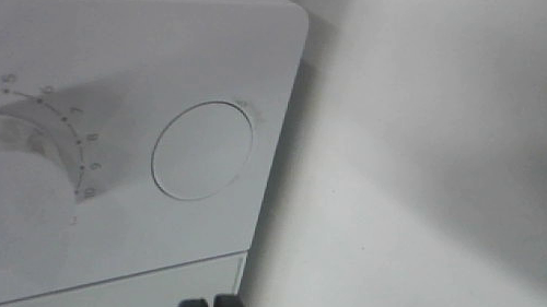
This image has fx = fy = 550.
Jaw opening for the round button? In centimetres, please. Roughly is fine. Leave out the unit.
3
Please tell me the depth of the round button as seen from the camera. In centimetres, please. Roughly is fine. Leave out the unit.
17
